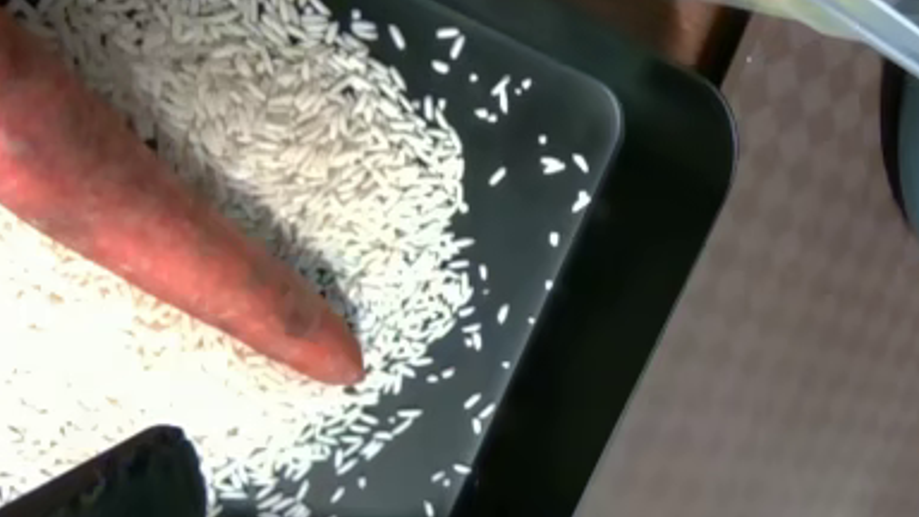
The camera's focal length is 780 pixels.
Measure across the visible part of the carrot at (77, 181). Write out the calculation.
Real size ≈ 2.5 cm
Endpoints: (41, 229), (123, 123)
Size in pixels = √((123 − 41)² + (229 − 123)²) = 134 px
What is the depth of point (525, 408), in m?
0.238
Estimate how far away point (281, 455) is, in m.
0.209
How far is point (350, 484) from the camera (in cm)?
22.3
